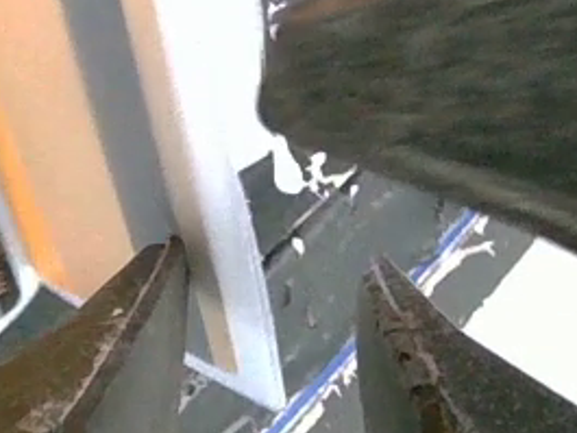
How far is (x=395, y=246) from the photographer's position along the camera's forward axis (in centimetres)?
32.3

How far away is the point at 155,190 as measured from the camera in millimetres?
141

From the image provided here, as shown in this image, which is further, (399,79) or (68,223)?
(68,223)

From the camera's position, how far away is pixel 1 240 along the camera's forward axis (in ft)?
0.575

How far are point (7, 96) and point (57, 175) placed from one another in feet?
0.051

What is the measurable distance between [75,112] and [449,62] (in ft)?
0.268

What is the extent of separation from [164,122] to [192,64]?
0.035 feet

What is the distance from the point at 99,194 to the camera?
15.2 centimetres

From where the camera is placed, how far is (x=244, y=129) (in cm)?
23.0

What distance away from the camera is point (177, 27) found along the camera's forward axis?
0.120 metres

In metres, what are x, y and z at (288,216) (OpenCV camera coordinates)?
(0.000, 0.000, 0.266)

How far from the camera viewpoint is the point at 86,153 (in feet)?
0.485

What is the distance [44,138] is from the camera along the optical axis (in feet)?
0.502

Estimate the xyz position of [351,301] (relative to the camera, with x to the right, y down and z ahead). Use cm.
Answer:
(2.1, 2.7, 31.6)

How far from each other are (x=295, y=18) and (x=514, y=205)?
25 millimetres

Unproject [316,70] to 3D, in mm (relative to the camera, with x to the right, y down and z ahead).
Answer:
(2, -12, 78)

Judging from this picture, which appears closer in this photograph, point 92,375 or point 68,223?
point 92,375

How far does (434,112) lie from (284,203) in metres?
0.184

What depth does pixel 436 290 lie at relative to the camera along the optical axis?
1.163 feet

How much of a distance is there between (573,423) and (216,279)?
74mm

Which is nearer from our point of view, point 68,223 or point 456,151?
point 456,151
